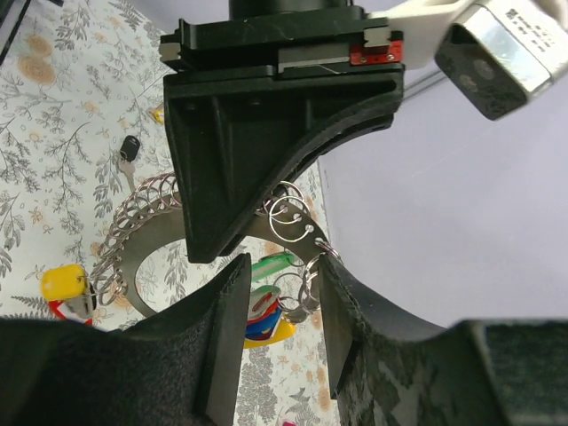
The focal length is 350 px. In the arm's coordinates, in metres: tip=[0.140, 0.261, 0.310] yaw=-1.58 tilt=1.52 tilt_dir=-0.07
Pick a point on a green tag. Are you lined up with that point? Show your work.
Green tag: pixel (272, 264)
Going straight down, the gripper lands at: (22, 362)
Gap right in the picture ≈ 0.015 m
Gap up in the picture ≈ 0.011 m
Picture right, in the arm's axes = (cos(yaw), sin(yaw)) = (cos(-1.58), sin(-1.58)) = (-0.009, -1.000)
Picture up, in the arm's axes = (-sin(yaw), cos(yaw)) = (1.000, -0.009)
Move = gap right × picture right + gap up × picture up = 0.015 × (-0.009, -1.000) + 0.011 × (1.000, -0.009) = (0.011, -0.015) m
New position = tip + move = (0.140, 0.261) + (0.011, -0.015) = (0.151, 0.246) m
Length of the move = √(0.011² + (-0.015)²) = 0.019 m
Lined up (within 0.02 m)? 0.019 < 0.02, so yes
